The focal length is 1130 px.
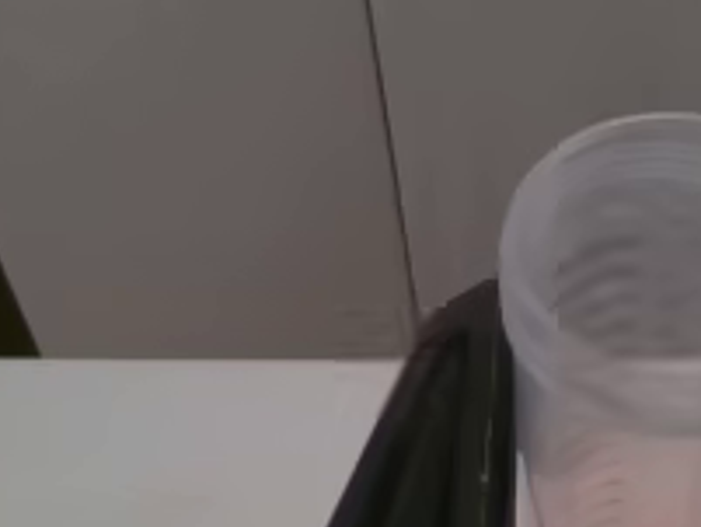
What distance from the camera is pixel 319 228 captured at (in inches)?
48.37

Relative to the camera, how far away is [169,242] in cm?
120.8

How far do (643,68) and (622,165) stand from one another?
3.383ft

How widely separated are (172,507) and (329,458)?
55mm

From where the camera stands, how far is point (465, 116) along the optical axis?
45.67 inches

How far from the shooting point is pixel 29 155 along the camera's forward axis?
113.7 cm

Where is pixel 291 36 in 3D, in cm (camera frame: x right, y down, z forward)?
(-5.0, -21.2, 111.9)

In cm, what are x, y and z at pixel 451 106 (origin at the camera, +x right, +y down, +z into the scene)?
(10.6, -15.6, 115.5)

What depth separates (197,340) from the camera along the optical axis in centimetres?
127.1

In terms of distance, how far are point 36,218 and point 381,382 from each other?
0.818 m

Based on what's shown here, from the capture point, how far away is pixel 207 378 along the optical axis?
0.443m

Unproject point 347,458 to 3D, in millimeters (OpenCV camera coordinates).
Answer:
(0, 68, 392)

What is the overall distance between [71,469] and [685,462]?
0.344m

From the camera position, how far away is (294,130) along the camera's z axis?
116.8 centimetres

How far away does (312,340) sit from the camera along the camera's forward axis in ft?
4.259

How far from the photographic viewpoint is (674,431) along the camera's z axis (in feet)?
0.319
